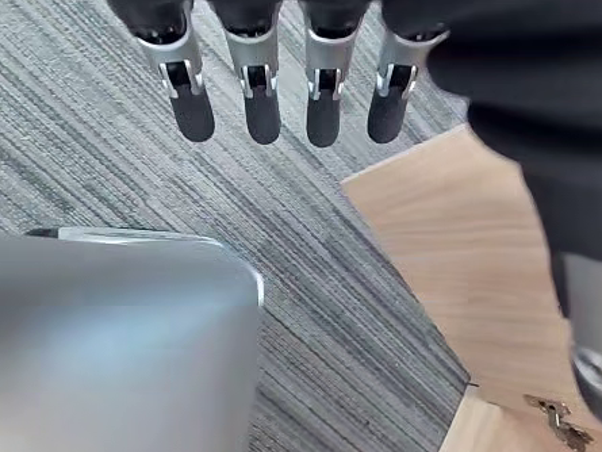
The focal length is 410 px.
The depth of the carpet located at x=31, y=76 is 48.8 cm.
The spot at pixel x=303, y=248 appears at a camera distance of 61.4 cm.
The estimated depth of the spot at pixel x=518, y=299 from the camera is 47.5 cm.
The spot at pixel x=56, y=279 appears at a camera distance of 13.2 cm.
The spot at pixel x=118, y=257 sits 17.6 cm from the camera.
